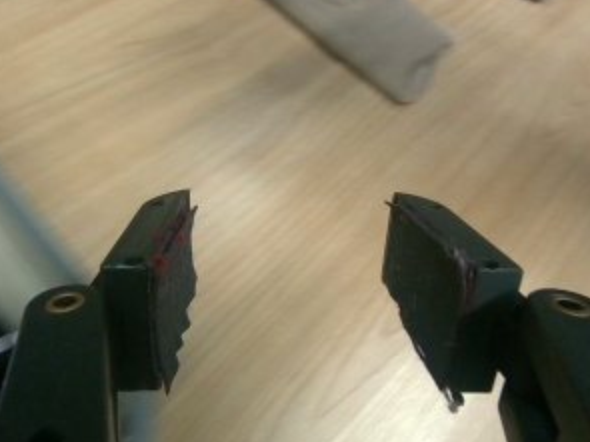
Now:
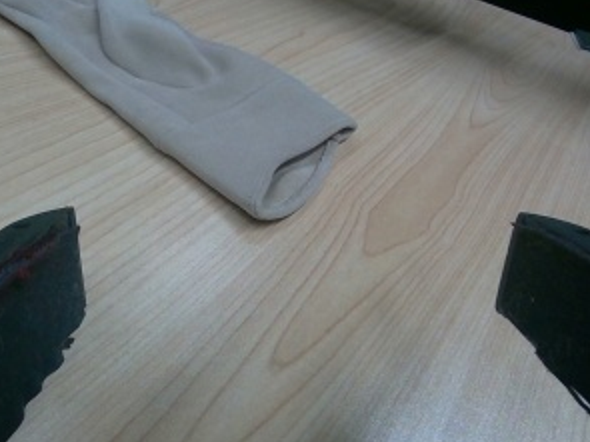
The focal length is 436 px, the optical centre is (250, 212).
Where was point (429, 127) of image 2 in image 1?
[507, 134]
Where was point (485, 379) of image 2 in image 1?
hidden
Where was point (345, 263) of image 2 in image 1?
hidden
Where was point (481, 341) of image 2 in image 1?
hidden
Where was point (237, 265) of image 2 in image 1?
[360, 259]
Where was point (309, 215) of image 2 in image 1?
hidden
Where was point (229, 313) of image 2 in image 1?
[357, 294]
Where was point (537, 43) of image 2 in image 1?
out of view
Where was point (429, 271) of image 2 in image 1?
hidden
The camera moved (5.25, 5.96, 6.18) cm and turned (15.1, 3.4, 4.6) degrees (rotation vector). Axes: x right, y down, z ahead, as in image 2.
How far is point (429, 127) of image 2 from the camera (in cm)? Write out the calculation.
In image 1: (507, 134)
Lens distortion: small
With the camera's turn undone = (507, 134) rotated by (-15.1, -3.4, -4.6) degrees = (467, 232)
Disparity in y = 232 - 127 = 105 px
Pixels from centre = 232 - 212 = 20 px
Depth = (focal length · move down - pixels from centre · move ahead) / disparity = (436 · 5.96 - 20 · 6.18) / 105 = (2598.56 - 123.6) / 105 = 2474.96 / 105 = 23.6 cm
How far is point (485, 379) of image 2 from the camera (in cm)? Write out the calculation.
In image 1: hidden, so can't triangulate
Depth ≈ 13.3 cm
